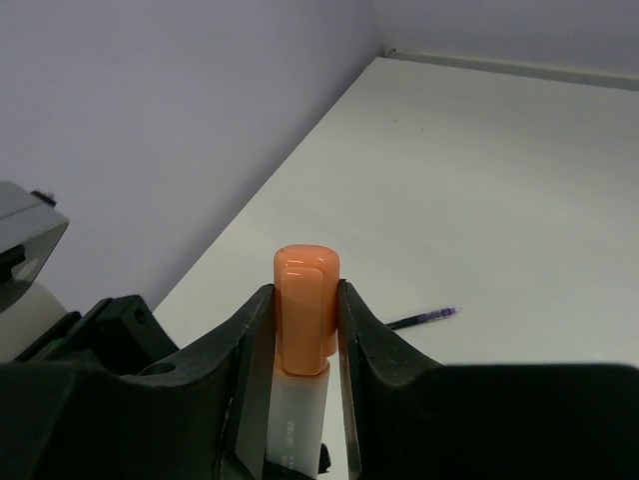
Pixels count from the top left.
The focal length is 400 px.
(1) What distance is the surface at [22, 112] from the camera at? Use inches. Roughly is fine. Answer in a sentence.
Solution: In camera coordinates, the surface at [22, 112] has a depth of 16 inches.
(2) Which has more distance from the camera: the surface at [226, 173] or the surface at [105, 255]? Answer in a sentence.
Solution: Of the surface at [105, 255] and the surface at [226, 173], the camera is farther from the surface at [226, 173].
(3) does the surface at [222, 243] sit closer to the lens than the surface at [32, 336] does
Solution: no
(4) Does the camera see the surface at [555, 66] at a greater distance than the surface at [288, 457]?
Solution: yes
